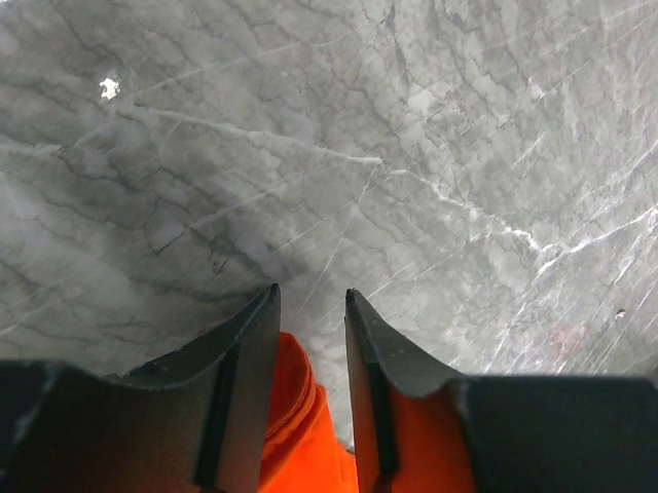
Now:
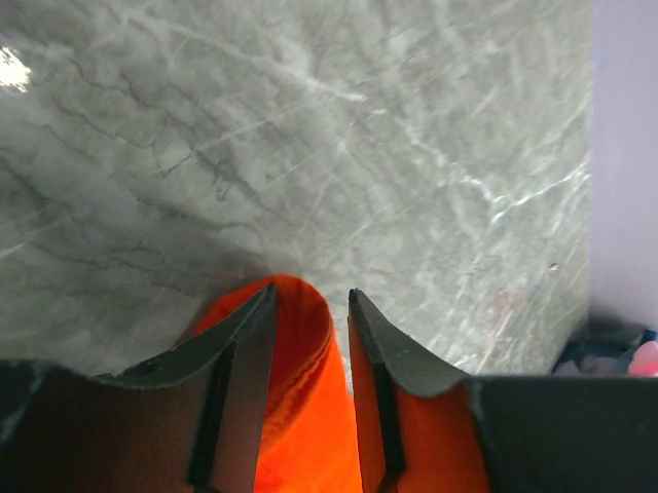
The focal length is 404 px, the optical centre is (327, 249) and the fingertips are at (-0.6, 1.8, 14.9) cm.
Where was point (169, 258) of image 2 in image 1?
[163, 330]
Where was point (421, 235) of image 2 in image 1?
[450, 291]
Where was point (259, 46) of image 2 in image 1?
[257, 121]
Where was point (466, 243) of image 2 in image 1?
[506, 296]
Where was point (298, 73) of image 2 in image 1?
[302, 142]
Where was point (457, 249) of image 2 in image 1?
[495, 302]
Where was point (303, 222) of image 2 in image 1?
[311, 287]
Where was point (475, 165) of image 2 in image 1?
[518, 215]
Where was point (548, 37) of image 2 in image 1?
[612, 72]
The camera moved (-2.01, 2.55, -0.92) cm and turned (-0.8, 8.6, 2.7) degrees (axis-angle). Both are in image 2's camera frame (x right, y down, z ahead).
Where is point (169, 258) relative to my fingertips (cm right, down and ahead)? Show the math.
In image 1: (163, 330)
Lens distortion: small
Without the rotation = (163, 330) rotated by (0.8, -8.6, -2.7) degrees = (92, 340)
Parallax in y = 340 − 258 = 82 px
Pixels from centre = 340 − 249 = 91 px
Depth = (focal length × move down − pixels from centre × move ahead) ÷ parallax = (404 × 2.55 − 91 × (-0.92)) ÷ 82 = (1030.2 − (-83.72)) ÷ 82 = 1113.92 ÷ 82 = 13.6 cm
Right of the camera = (x − centre x) × depth ÷ focal length = (169 − 327) × 13.6 ÷ 404 = -5.3 cm
Down from the camera = (y − centre y) × depth ÷ focal length = (258 − 249) × 13.6 ÷ 404 = 0.3 cm
From the fingertips = (right, down, depth) − fingertips = (-5.3, 0.3, 13.6) − (-0.6, 1.8, 14.9) = (-4.7, -1.5, -1.3) cm
Between the fingers? no
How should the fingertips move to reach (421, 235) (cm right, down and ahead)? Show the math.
In image 1: (450, 291)
Lens distortion: small
Without the rotation = (450, 291) rotated by (0.8, -8.6, -2.7) degrees = (388, 280)
Parallax in y = 280 − 235 = 45 px
Pixels from centre = 280 − 249 = 31 px
Depth = (focal length × move down − pixels from centre × move ahead) ÷ parallax = (404 × 2.55 − 31 × (-0.92)) ÷ 45 = (1030.2 − (-28.52)) ÷ 45 = 1058.72 ÷ 45 = 23.5 cm
Right of the camera = (x − centre x) × depth ÷ focal length = (421 − 327) × 23.5 ÷ 404 = 5.5 cm
Down from the camera = (y − centre y) × depth ÷ focal length = (235 − 249) × 23.5 ÷ 404 = -0.8 cm
From the fingertips = (right, down, depth) − fingertips = (5.5, -0.8, 23.5) − (-0.6, 1.8, 14.9) = (6.1, -2.6, 8.6) cm
Between the fingers? no
